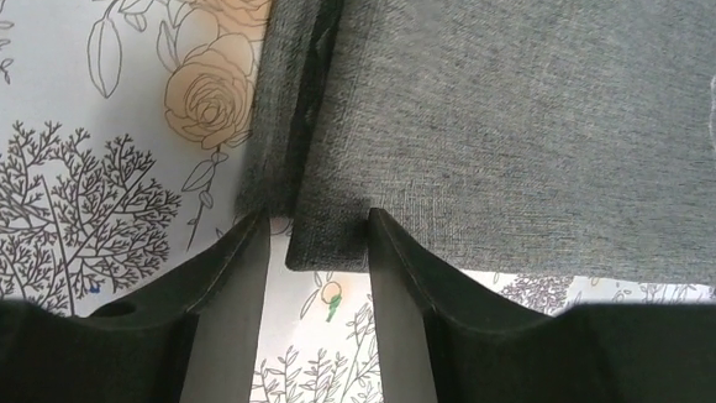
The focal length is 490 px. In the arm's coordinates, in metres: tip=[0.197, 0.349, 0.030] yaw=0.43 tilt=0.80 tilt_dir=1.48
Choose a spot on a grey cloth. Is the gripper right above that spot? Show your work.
Grey cloth: at (516, 105)
Spot straight below the gripper: (316, 217)
Error right in the image: about 0.084 m
Error up in the image: about 0.031 m
Image right, in the arm's axes = (cos(yaw), sin(yaw)) = (cos(0.43), sin(0.43)) = (0.909, 0.417)
Image up, in the arm's axes = (-sin(yaw), cos(yaw)) = (-0.417, 0.909)
Move = error right * image right + error up * image up = 0.084 * (0.909, 0.417) + 0.031 * (-0.417, 0.909) = (0.063, 0.063) m
Target = tip + move = (0.197, 0.349) + (0.063, 0.063) = (0.260, 0.412) m
Length of the move = sqrt(0.063^2 + 0.063^2) = 0.089 m
Lined up (within 0.02 m)? 0.089 >= 0.02, so no
